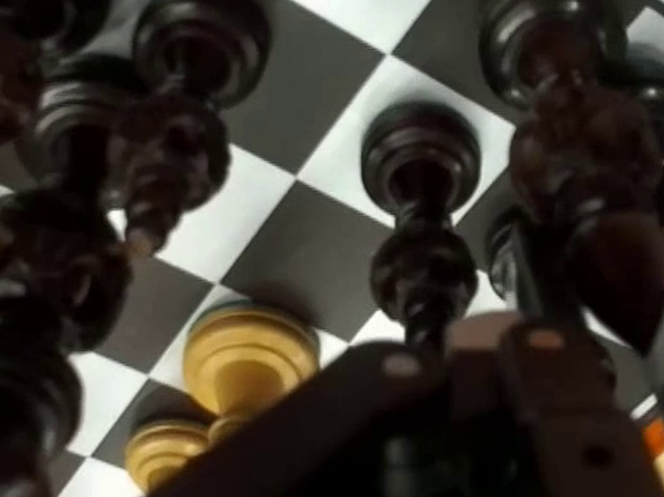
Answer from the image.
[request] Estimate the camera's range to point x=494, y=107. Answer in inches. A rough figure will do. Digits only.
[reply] 9
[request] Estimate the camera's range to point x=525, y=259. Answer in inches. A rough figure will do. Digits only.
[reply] 6
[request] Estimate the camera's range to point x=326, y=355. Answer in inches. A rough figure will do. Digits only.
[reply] 11
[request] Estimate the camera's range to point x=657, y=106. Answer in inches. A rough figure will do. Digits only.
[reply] 8
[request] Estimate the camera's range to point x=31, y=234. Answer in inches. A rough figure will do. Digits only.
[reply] 7
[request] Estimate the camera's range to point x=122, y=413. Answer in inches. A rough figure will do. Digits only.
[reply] 11
